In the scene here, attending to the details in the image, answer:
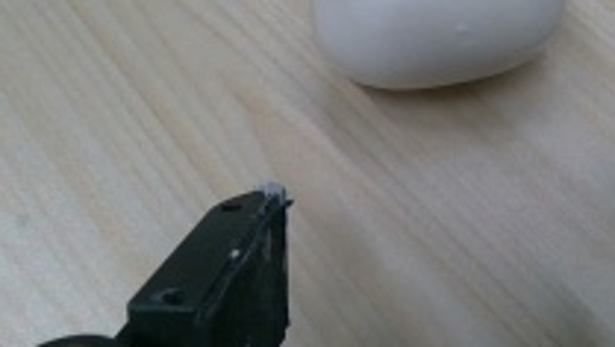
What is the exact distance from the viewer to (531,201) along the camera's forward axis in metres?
0.125

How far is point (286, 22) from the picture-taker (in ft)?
0.496

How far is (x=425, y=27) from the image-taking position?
0.118m

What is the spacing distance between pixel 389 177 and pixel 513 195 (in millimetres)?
26

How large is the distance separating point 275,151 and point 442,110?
3.7 cm

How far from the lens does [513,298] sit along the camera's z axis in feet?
0.387

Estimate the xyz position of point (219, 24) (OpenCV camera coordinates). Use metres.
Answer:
(-0.020, -0.034, 0.154)

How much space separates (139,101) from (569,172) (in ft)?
0.310

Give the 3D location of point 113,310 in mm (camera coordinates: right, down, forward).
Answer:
(-37, 27, 130)

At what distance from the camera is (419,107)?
0.450 ft

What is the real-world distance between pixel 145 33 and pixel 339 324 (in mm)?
82

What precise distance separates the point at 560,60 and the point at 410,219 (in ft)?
0.165

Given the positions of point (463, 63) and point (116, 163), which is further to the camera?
point (116, 163)

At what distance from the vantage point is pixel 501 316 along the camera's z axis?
117mm

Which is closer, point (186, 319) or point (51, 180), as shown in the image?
point (186, 319)

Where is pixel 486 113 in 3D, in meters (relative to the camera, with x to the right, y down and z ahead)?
(0.039, -0.013, 0.134)

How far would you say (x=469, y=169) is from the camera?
0.130 m

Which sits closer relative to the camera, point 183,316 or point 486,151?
point 183,316

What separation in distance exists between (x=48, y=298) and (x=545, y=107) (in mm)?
109

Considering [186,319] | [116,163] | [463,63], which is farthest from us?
[116,163]

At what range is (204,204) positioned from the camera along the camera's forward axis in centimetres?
13.6

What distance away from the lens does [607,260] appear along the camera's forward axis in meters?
0.118

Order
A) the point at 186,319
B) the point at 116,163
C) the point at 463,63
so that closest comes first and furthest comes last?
the point at 186,319, the point at 463,63, the point at 116,163
